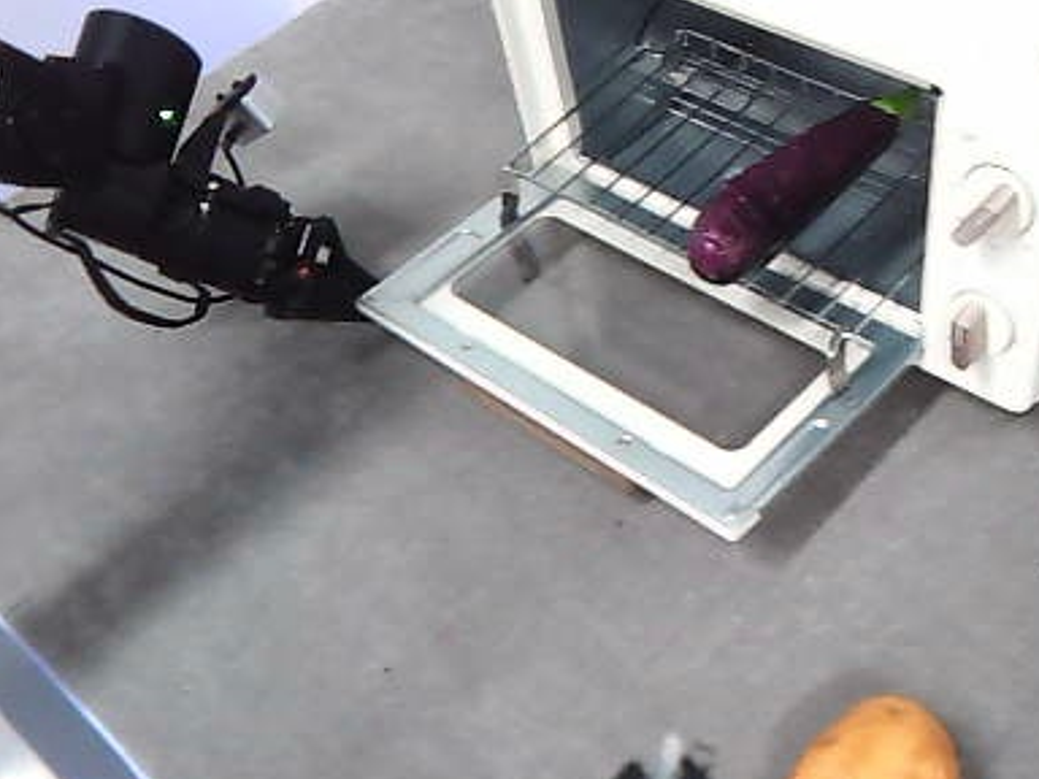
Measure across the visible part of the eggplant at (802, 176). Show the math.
True size ≈ 3.8 cm
Edge pixels: (779, 149), (826, 205)
Size in the image = √((826 − 779)² + (205 − 149)²) = 73 px
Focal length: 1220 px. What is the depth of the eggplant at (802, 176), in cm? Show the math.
Depth = focal length × true size ÷ size in the image = 1220 × 3.8 ÷ 73 = 63.5 cm
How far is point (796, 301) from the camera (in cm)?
68.6
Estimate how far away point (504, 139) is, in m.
0.855
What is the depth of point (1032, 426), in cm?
66.2
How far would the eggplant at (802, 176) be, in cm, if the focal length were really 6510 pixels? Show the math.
Depth = focal length × true size ÷ size in the image = 6510 × 3.8 ÷ 73 = 338.9 cm
